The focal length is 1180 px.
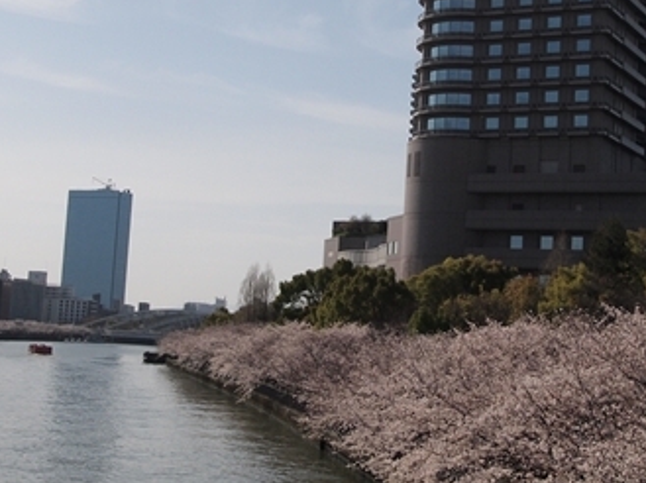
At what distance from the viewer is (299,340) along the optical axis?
61.2 meters

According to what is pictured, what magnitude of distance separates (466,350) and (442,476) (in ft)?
23.7

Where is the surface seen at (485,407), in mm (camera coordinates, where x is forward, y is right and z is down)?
(22162, 3050, 3081)

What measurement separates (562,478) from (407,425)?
923 centimetres

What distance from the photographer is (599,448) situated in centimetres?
1535

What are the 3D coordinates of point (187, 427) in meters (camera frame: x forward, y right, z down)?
(53.44, -5.96, 8.19)

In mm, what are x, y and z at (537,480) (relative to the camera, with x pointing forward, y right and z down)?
(18315, 3301, 3657)

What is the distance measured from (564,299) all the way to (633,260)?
7.56 meters

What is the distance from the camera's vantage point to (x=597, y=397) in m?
18.3

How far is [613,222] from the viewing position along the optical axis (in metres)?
71.3

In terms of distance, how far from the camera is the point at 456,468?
73.0 ft

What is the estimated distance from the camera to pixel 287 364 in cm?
5925

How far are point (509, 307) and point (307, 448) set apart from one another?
76.7ft

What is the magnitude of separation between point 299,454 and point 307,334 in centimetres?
2001

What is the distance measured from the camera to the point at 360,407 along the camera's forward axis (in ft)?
113

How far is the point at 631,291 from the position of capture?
55.7 metres

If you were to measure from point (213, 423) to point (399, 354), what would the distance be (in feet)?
57.0

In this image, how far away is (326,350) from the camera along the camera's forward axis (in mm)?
54266
